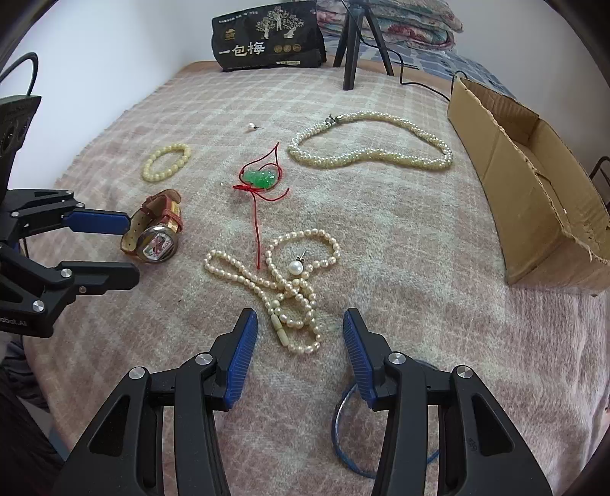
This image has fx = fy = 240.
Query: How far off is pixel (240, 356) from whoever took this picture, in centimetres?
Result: 8.1 cm.
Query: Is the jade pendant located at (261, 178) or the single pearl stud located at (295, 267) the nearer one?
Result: The single pearl stud.
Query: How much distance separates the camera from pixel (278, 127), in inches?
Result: 8.6 in.
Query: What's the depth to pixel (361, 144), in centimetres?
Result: 19.4 cm.
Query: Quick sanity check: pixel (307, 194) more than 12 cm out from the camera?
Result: Yes.
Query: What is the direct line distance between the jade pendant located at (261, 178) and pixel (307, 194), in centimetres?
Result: 4.0 cm.
